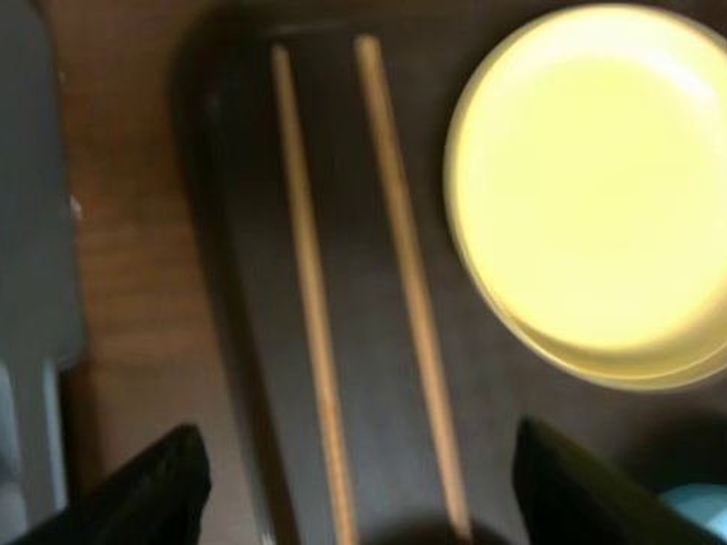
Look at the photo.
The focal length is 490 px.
is the spot at (x=655, y=79) behind the spot at (x=129, y=182) depth-wise
Return a boolean.
=> True
Please tell me the depth of the spot at (x=209, y=267) as seen from the camera. Tell me briefly.
=> Approximately 8.8 in.
How far back from the lens is the spot at (x=470, y=430)? Answer in a sentence.
=> The spot at (x=470, y=430) sits about 9.2 in away.
Let me know the depth of the spot at (x=288, y=361). Answer in a sentence.
=> The depth is 8.8 in.
